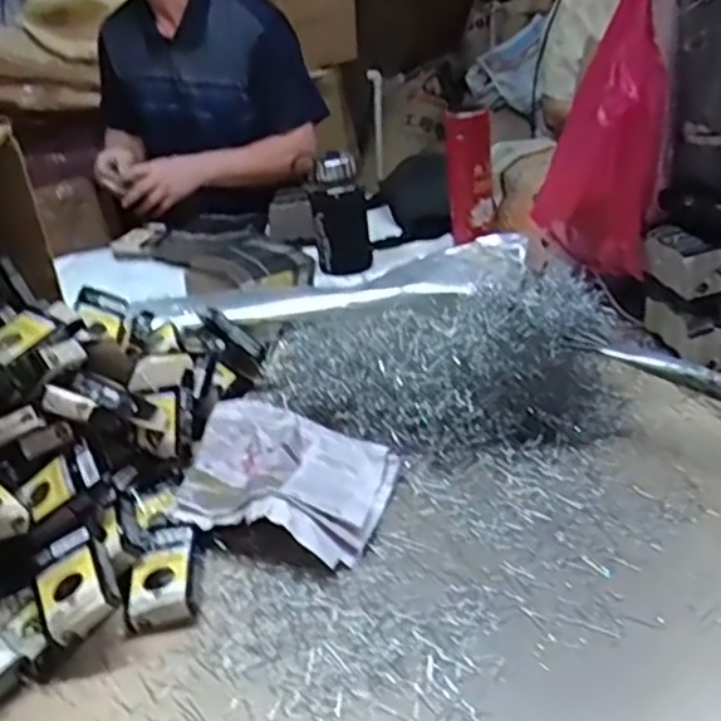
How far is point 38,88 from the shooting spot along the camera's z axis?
2142 mm

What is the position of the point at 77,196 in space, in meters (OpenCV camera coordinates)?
(-0.853, -0.494, 2.288)

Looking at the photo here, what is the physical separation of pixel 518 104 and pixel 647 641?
2.274m

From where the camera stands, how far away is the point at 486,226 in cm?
106.7

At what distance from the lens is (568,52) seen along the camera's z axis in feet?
5.425

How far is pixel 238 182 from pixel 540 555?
94.6 centimetres

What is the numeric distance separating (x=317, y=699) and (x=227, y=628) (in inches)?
3.92

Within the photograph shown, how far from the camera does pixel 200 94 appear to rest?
1433mm

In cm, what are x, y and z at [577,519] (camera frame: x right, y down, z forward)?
(18.7, 13.7, 65.5)

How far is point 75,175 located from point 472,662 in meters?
2.072

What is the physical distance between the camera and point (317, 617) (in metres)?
0.592

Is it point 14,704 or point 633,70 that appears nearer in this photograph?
point 14,704

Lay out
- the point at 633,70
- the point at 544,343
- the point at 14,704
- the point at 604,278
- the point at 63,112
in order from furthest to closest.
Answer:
the point at 63,112, the point at 604,278, the point at 633,70, the point at 544,343, the point at 14,704

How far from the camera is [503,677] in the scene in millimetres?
533

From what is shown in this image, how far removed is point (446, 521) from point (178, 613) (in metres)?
0.236

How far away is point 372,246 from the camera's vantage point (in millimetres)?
1196

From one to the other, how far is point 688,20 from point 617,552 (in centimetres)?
55.6

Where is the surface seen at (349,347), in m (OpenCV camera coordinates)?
(-0.011, -0.014, 0.778)

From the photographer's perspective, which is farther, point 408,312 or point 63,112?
point 63,112

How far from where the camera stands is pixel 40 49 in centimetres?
214.3

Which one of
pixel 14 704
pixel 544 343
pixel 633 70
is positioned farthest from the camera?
pixel 633 70

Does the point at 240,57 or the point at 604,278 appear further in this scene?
the point at 240,57

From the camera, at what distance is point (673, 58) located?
0.801m
